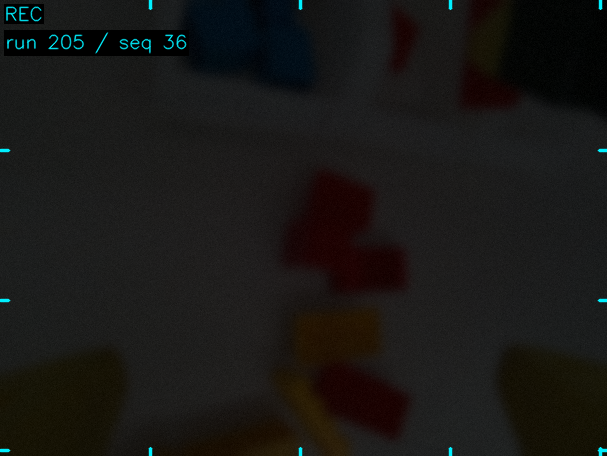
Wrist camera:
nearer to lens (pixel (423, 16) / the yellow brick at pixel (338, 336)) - The yellow brick at pixel (338, 336)
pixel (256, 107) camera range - 223 mm
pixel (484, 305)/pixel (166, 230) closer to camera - Pixel (166, 230)
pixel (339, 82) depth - 236 mm
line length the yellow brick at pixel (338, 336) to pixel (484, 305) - 168 mm
